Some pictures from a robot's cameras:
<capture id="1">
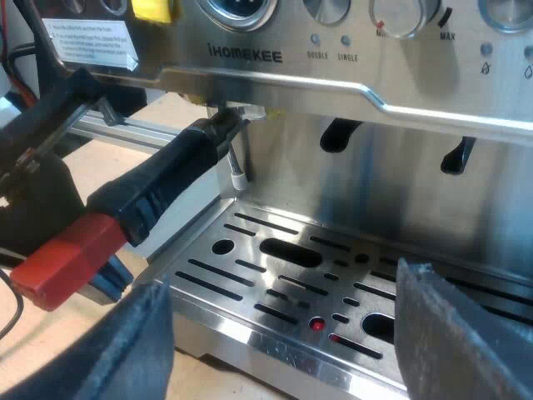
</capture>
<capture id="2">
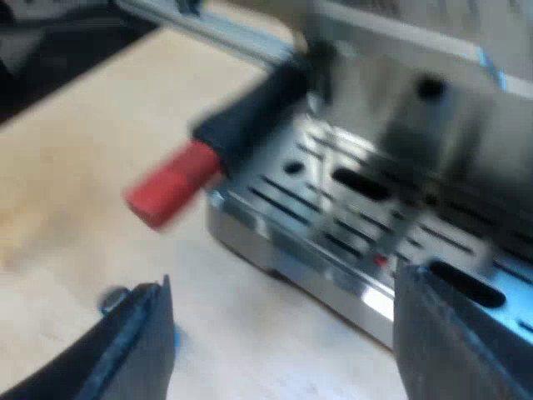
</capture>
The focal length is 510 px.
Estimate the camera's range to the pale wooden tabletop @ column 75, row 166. Approximately 23.1 inches.
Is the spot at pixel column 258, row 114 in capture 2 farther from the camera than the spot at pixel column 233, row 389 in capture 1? No.
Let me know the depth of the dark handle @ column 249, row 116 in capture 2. Approximately 11.4 inches.
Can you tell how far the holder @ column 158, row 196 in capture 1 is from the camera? Approximately 10.9 inches.
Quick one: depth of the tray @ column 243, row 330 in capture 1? Approximately 13.9 inches.
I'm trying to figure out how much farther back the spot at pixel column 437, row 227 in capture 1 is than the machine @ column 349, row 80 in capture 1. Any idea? Approximately 5.7 inches.
